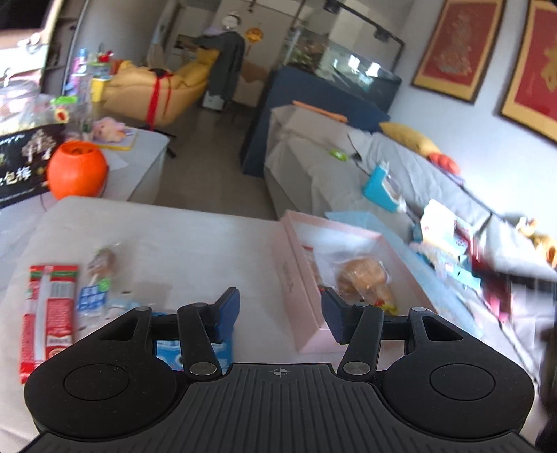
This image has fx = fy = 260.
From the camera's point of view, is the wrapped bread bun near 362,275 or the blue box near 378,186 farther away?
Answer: That's the blue box.
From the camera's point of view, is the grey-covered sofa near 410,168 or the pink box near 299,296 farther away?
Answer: That's the grey-covered sofa.
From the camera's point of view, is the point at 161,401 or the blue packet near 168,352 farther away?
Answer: That's the blue packet near 168,352.
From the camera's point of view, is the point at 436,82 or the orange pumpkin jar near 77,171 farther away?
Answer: That's the point at 436,82.
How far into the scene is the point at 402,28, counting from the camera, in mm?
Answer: 1776 millimetres or so.
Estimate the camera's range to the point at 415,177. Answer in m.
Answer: It's roughly 1.308 metres from the lens.
